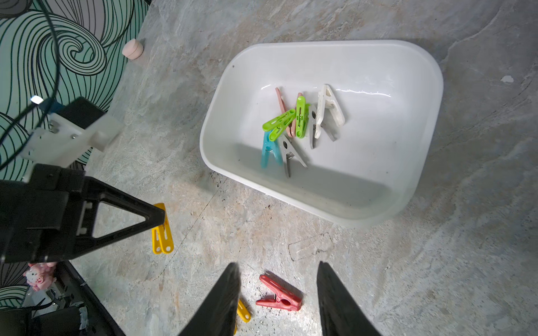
- With image rows numbered from the top starting at zero, is the row number of the red clothespin at (x=286, y=301) larger than that of the green clothespin at (x=301, y=107)? Format: JSON
- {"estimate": "yes"}
- If fog creeps into the image from the bottom edge, which of the red clothespin at (x=286, y=301) or the white clothespin at (x=327, y=102) is swallowed first? Format: JSON
- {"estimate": "the red clothespin"}
